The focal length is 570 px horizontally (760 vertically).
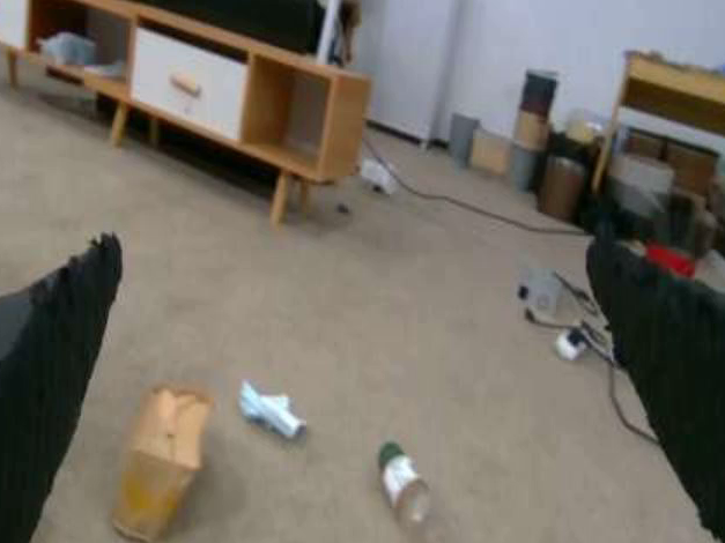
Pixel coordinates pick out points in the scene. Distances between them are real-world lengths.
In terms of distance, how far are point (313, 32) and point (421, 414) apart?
1.350m

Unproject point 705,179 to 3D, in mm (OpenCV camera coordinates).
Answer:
(2239, -456, 3902)

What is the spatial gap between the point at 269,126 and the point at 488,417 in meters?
1.121

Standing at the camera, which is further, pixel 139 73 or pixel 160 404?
pixel 139 73

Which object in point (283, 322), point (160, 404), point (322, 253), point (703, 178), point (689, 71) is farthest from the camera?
point (703, 178)

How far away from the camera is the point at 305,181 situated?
193.5 cm

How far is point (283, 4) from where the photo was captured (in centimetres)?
203.1

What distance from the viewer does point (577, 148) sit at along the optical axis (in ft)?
11.805

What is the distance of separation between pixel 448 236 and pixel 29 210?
153.6 centimetres

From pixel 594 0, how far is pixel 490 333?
339.6 cm

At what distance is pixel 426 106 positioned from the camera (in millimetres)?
4417

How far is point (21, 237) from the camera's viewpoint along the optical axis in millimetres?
1186

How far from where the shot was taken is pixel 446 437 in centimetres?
105.7

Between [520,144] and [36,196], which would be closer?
[36,196]

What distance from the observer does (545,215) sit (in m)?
3.446

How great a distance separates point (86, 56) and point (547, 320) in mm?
1794

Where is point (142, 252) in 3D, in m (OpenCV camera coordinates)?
(-0.533, -0.035, 1.322)

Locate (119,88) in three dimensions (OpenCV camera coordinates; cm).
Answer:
(-86.4, -49.1, 192.0)

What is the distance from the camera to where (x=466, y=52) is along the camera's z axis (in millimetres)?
4554

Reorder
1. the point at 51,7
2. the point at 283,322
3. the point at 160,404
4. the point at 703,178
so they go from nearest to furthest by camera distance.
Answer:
the point at 160,404 → the point at 283,322 → the point at 51,7 → the point at 703,178

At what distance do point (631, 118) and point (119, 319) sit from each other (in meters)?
4.070

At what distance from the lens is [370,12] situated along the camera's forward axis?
4.728 m

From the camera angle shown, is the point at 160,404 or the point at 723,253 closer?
the point at 160,404
